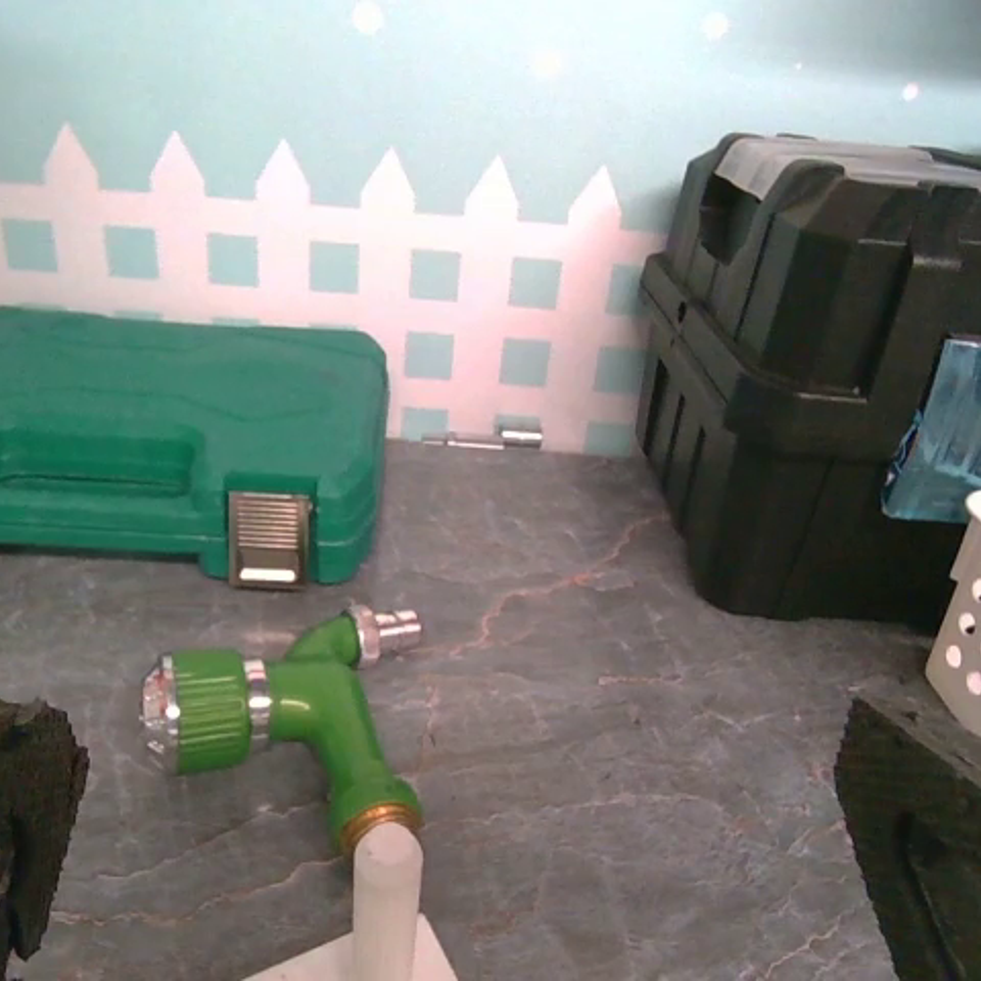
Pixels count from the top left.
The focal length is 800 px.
Align with the green hose nozzle located at column 276, row 706: left or right?
Options: left | right
-> left
Forward gap along the gripper's pointing direction between gripper tips and the green hose nozzle located at column 276, row 706?
Options: 0.086 m | 0.138 m
-> 0.138 m
